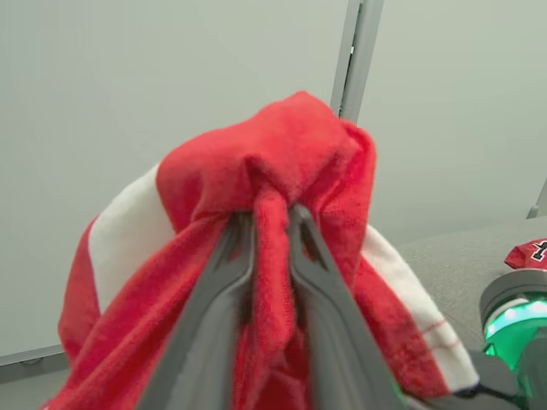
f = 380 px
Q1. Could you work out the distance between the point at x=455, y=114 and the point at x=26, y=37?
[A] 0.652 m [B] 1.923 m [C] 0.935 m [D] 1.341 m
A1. [C] 0.935 m

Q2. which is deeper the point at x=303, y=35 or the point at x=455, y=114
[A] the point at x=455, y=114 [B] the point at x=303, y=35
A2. [A] the point at x=455, y=114

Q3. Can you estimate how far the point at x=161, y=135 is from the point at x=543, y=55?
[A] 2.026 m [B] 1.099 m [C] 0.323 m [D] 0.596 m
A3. [B] 1.099 m

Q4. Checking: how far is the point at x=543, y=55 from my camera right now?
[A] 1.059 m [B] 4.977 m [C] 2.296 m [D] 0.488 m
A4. [A] 1.059 m

